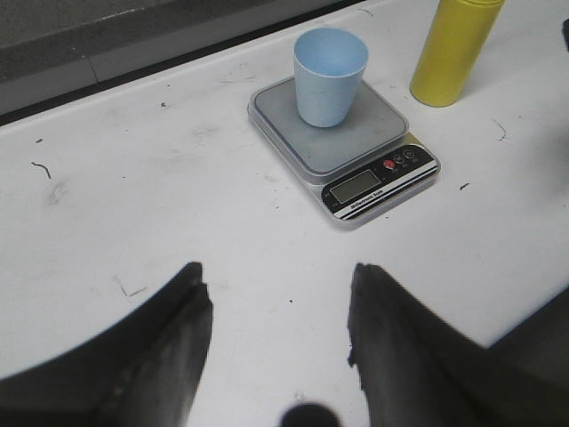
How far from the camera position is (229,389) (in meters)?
0.36

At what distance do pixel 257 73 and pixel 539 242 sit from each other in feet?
1.29

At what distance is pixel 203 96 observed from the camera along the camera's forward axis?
1.843 ft

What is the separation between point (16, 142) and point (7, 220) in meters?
0.11

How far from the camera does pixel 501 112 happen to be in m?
0.56

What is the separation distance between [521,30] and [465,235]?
1.304 feet

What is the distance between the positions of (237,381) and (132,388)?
322 millimetres

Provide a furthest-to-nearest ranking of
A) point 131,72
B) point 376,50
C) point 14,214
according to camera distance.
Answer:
point 376,50 → point 131,72 → point 14,214

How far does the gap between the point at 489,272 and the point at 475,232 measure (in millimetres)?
45

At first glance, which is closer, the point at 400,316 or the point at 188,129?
the point at 400,316

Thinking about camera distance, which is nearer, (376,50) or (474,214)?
(474,214)

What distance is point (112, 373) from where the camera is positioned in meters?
0.07

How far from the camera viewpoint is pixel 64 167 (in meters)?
0.49

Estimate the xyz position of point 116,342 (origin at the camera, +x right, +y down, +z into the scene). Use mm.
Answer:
(-30, 26, 78)

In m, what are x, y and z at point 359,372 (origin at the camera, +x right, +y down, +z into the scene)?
(0.019, 0.046, 0.114)

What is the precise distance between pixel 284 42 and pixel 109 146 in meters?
0.29

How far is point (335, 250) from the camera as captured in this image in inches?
17.28

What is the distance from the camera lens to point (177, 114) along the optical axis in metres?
0.54

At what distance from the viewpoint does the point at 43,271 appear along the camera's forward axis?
1.365 ft

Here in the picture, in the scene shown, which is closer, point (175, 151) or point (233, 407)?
point (233, 407)

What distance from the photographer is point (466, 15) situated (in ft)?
1.52

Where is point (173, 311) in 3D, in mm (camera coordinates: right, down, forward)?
(-23, 25, 92)

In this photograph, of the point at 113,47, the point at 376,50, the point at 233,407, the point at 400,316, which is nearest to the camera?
the point at 400,316
